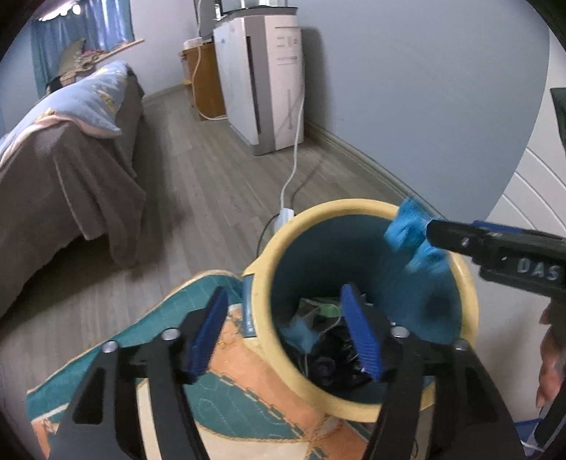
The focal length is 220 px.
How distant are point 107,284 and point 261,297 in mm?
613

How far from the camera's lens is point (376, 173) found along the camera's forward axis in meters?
0.685

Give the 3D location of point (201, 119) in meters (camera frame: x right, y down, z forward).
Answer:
(-0.521, -0.707, 1.244)

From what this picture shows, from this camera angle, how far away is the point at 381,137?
1.982ft

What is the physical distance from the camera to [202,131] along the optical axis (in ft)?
3.674

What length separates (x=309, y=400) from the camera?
0.447 feet

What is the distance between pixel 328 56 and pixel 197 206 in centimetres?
69.5

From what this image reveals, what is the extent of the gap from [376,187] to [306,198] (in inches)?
9.75

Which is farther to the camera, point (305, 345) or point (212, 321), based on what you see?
point (305, 345)

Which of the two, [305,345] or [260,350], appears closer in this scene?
[260,350]

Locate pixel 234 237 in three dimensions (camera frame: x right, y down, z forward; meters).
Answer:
(-0.131, 0.019, 0.604)

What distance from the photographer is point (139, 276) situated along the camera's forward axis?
0.530 metres

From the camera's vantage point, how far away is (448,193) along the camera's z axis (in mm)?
463

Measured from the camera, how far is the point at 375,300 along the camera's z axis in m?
0.392

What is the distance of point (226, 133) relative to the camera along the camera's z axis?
3.460ft

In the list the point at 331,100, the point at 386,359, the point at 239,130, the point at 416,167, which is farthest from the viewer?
the point at 239,130

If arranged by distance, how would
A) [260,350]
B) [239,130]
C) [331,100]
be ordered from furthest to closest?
[239,130]
[331,100]
[260,350]

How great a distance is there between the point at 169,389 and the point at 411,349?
0.258 ft

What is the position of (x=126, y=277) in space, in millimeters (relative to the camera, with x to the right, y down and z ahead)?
(-459, 137, 527)

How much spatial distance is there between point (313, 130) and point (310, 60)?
1.010 feet

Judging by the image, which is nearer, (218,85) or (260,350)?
(260,350)

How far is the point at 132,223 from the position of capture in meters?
0.587

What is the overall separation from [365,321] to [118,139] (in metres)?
0.953
